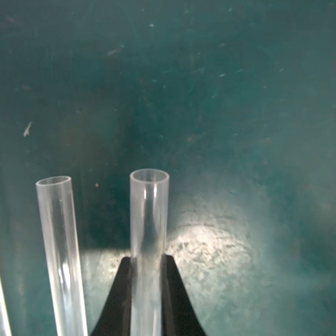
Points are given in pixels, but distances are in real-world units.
Q: What is the Euclidean distance between the point at (156, 157) and the point at (74, 86)?
A: 4.9 cm
Q: Where along the depth axis is the point at (168, 118), counting from the camera?
A: 9.6 cm
Q: Judging from the image, how far is the point at (249, 88) from the point at (305, 116)?
A: 3.1 cm
Q: Distance from the point at (261, 187) to the point at (168, 118)?
A: 5.8 cm
